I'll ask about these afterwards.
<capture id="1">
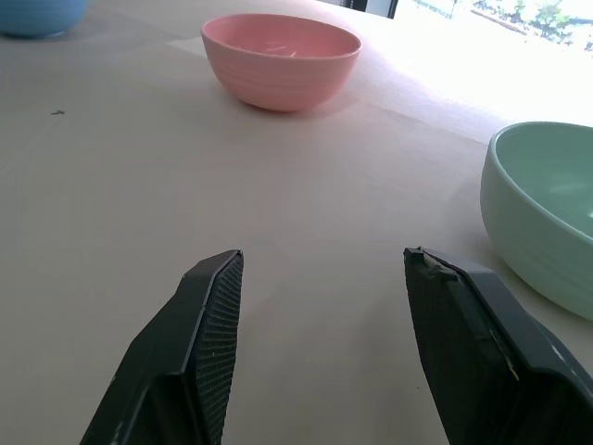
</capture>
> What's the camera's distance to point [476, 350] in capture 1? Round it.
The depth is 0.06 m.
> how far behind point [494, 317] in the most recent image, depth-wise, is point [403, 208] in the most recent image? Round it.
It's 0.16 m farther away.
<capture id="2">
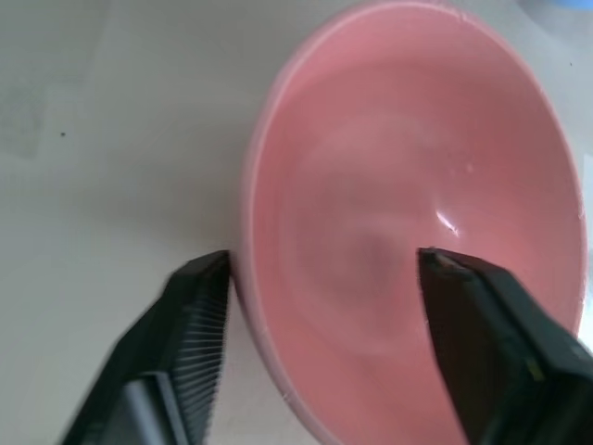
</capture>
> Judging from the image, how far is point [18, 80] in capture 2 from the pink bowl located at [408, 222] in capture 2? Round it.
Around 0.14 m.
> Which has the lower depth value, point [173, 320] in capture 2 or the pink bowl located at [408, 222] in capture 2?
Point [173, 320] in capture 2 is nearer.
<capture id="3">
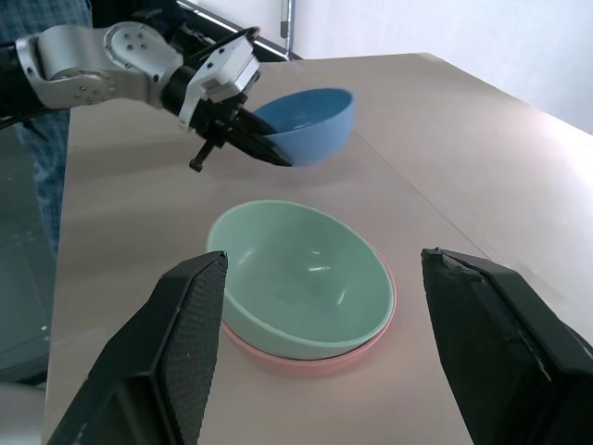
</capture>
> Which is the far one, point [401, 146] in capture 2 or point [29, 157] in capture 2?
I think point [401, 146] in capture 2.
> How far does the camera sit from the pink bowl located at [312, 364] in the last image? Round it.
Close to 0.25 m.
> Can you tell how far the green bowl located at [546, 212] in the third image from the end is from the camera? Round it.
0.14 m from the camera.
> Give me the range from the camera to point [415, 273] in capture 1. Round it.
0.09 m or so.
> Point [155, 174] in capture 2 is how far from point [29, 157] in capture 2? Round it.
They're about 0.03 m apart.
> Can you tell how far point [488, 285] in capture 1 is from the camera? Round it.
0.07 m, roughly.
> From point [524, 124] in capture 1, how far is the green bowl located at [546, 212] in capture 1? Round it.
0.10 m or so.
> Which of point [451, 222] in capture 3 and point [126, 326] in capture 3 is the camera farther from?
That's point [451, 222] in capture 3.
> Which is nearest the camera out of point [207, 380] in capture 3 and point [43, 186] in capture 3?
Closer: point [207, 380] in capture 3
